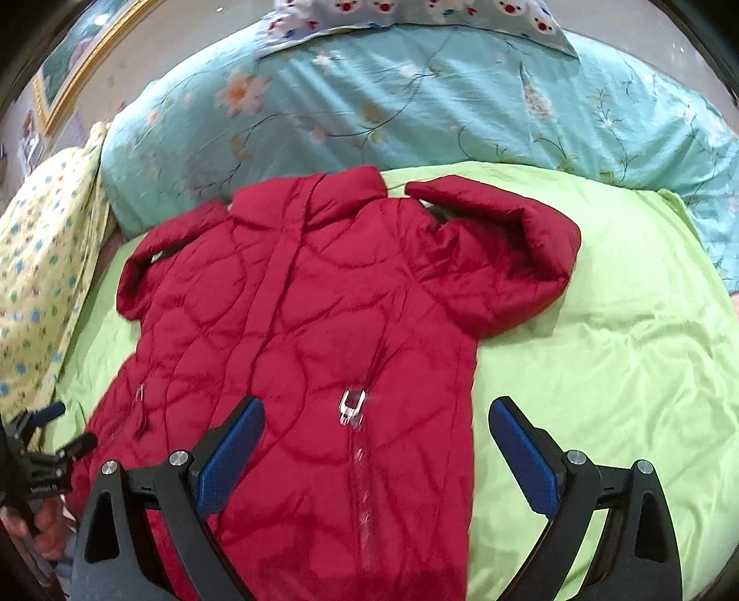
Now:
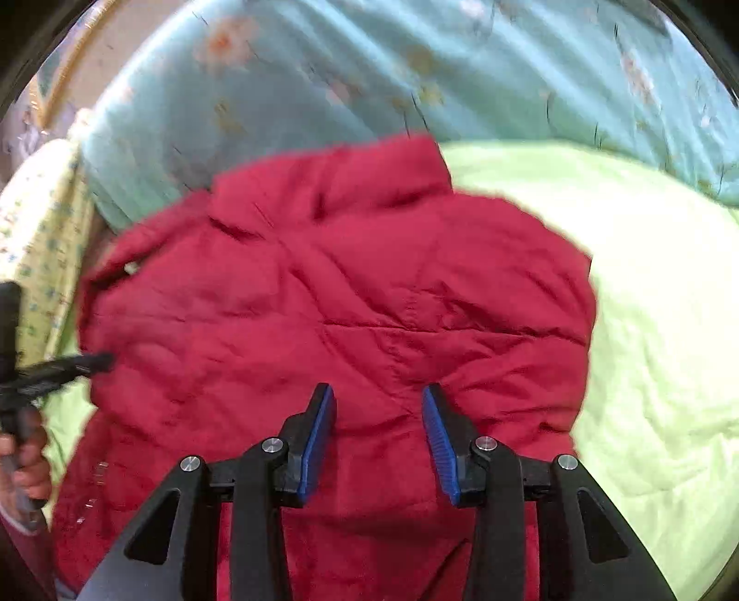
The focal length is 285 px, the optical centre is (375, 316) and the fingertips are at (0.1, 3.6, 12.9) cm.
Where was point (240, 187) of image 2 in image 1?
[252, 199]
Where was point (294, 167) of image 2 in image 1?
[291, 186]
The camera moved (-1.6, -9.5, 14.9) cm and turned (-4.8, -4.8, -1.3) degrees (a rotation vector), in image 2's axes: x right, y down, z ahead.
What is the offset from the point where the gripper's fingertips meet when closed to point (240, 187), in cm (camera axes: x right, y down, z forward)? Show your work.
Same point in image 1: (252, 199)
Lens distortion: noticeable, but triangulation still works here
With the camera's turn undone = (252, 199) rotated by (4.8, 4.8, 1.3) degrees = (278, 172)
Shift in x = 278 - 240 = 38 px
Pixels from centre = 278 - 375 = -97 px
Depth = (focal length · move right - pixels from centre · move ahead) / shift = (285 · (-1.6) - (-97) · 14.9) / 38 = (-456 - (-1445.3)) / 38 = 989.3 / 38 = 26.0 cm
Right of the camera ≈ -14.6 cm
Down from the camera ≈ -14.0 cm
Offset = (right, down, depth) - fingertips = (-14.6, -14.0, 26.0) - (0.1, 3.6, 12.9) = (-14.7, -17.6, 13.1) cm
Between the fingers? no
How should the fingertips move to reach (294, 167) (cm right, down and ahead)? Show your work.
Same point in image 1: (291, 186)
Lens distortion: too large to triangulate
Depth ≈ 26.1 cm
Right of the camera ≈ -8.5 cm
Down from the camera ≈ -15.7 cm
Offset = (right, down, depth) - fingertips = (-8.5, -15.7, 26.1) - (0.1, 3.6, 12.9) = (-8.6, -19.3, 13.2) cm
Between the fingers? no
